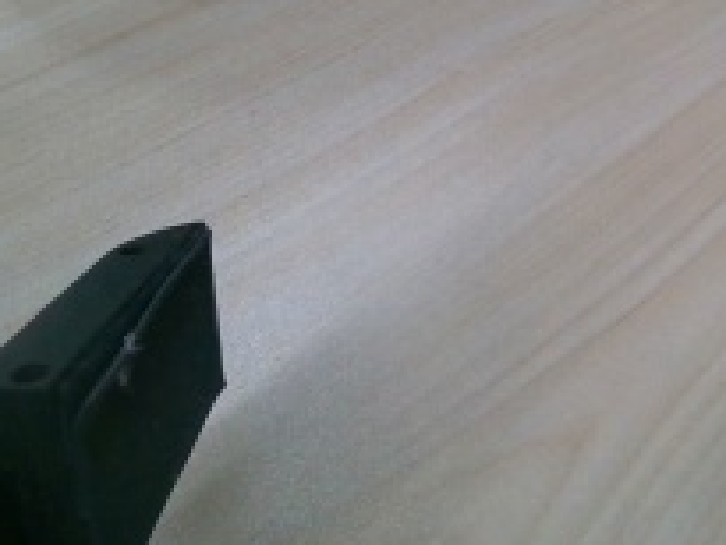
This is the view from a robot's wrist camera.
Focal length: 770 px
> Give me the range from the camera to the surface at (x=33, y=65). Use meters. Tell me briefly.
About 0.157 meters.
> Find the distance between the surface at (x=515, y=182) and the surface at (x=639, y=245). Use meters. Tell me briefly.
approx 0.030 meters
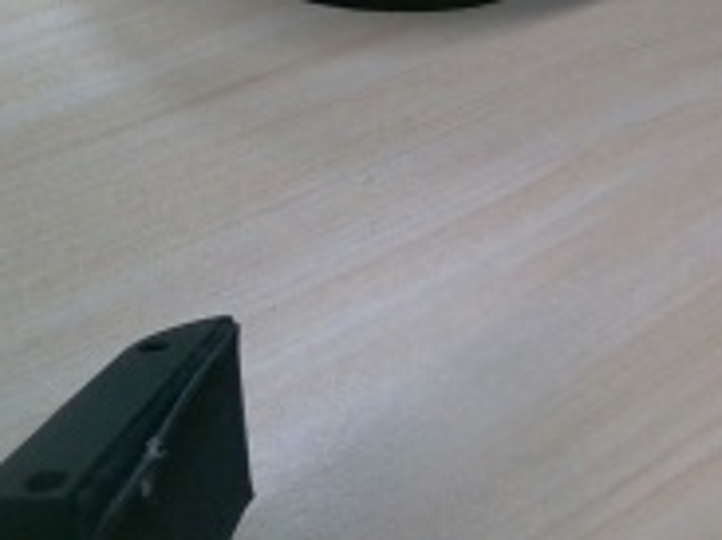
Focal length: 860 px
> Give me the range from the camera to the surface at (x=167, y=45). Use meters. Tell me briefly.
About 0.175 meters.
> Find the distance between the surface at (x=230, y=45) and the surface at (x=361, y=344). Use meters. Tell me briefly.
approx 0.069 meters
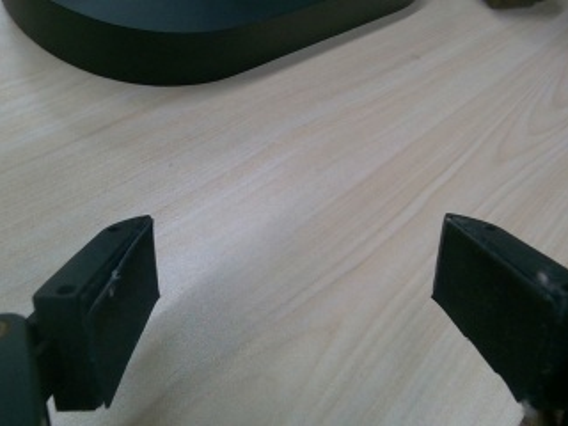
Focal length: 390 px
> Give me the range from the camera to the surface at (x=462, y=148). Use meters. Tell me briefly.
About 0.214 meters.
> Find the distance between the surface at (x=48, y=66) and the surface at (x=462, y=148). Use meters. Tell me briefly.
approx 0.209 meters
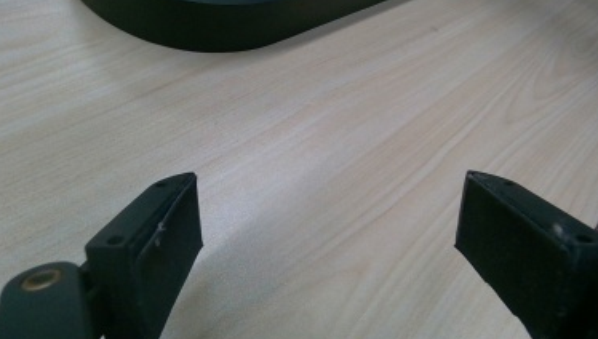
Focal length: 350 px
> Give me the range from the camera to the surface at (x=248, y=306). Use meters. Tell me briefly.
About 0.127 meters.
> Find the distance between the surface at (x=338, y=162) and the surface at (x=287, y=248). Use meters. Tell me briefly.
approx 0.050 meters
